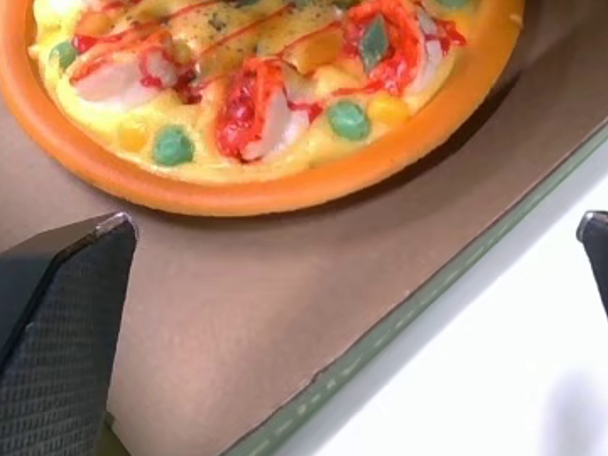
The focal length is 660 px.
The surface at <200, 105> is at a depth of 179 mm.
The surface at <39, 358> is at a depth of 69 mm.
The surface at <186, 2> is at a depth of 198 mm.
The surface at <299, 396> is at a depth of 131 mm.
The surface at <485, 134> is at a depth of 188 mm.
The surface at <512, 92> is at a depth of 193 mm.
